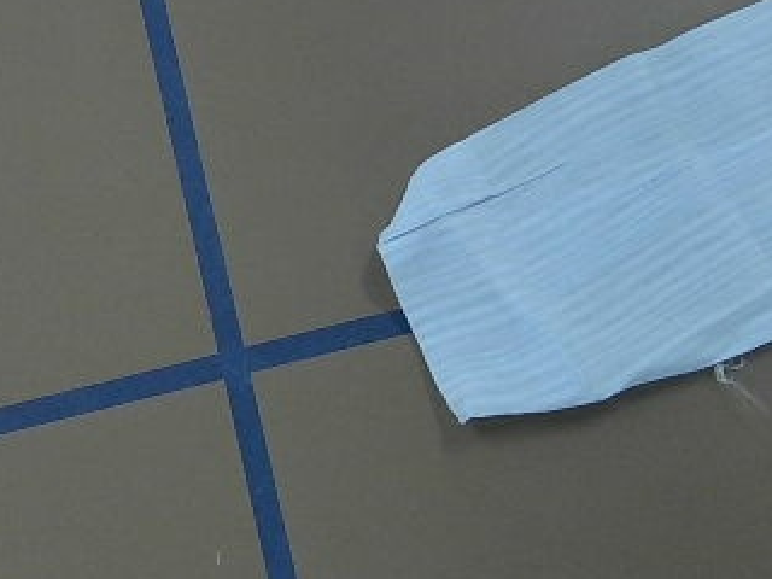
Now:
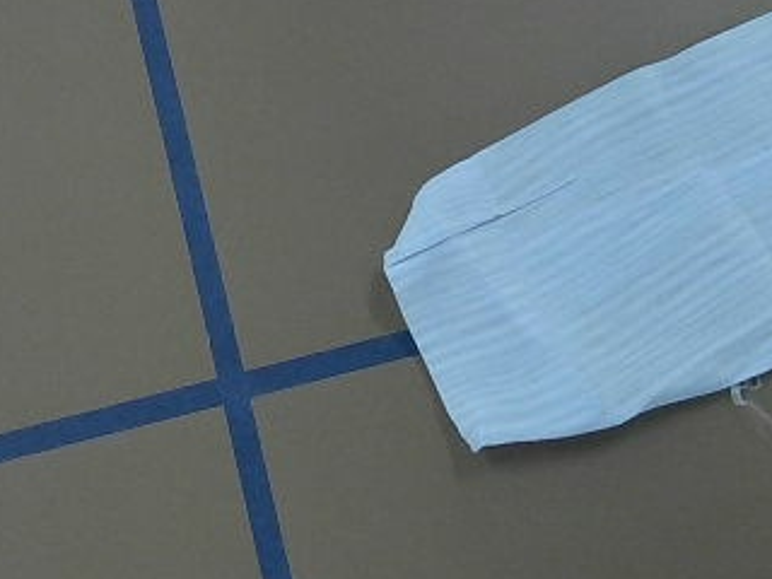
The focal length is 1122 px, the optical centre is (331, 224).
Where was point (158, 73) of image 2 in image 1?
[169, 89]
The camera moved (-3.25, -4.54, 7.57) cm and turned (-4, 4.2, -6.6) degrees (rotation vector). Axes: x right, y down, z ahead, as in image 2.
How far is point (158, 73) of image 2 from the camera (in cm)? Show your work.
In image 1: (169, 89)
Lens distortion: small
Corrected for the turn = (169, 89) rotated by (4, -4.2, 6.6) degrees = (103, -16)
Disparity in y = -16 - 73 = -89 px
Pixels from centre = -16 - 224 = -240 px
Depth = (focal length * move down - pixels from centre * move ahead) / disparity = (1122 * (-4.54) - (-240) * 7.57) / (-89) = (-5093.88 - (-1816.8)) / (-89) = -3277.08 / (-89) = 36.8 cm
